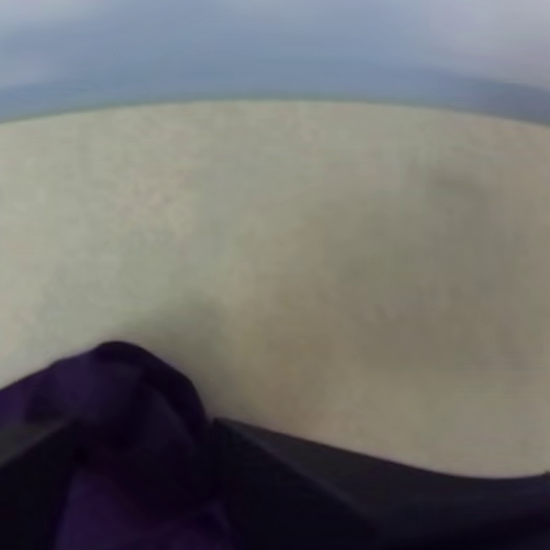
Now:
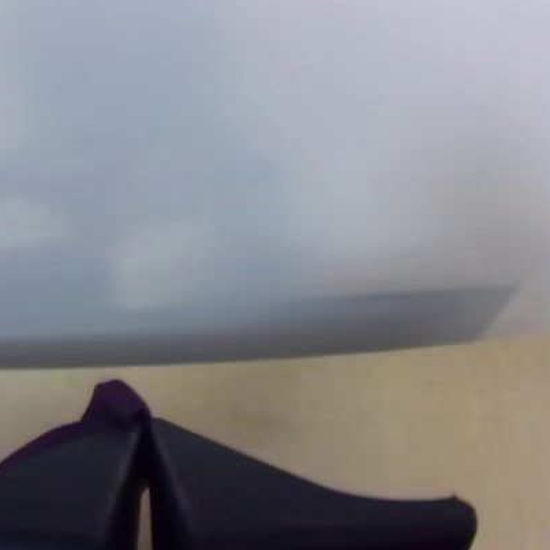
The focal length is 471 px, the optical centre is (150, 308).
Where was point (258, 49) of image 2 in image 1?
out of view
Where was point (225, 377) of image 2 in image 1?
[394, 124]
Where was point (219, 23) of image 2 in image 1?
out of view
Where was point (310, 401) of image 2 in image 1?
[493, 167]
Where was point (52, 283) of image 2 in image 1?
[159, 14]
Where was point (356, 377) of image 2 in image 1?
[535, 151]
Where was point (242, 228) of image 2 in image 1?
out of view
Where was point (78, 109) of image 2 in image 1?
out of view
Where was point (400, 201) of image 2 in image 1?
out of view
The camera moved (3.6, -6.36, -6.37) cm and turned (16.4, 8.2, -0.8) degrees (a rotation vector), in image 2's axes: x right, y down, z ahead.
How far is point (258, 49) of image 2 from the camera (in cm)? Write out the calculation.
In image 1: out of view, so can't triangulate
Depth by eye ≈ 16.5 cm
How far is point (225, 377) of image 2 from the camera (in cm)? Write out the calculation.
In image 1: (394, 124)
Lens distortion: too large to triangulate
Depth by eye ≈ 26.3 cm
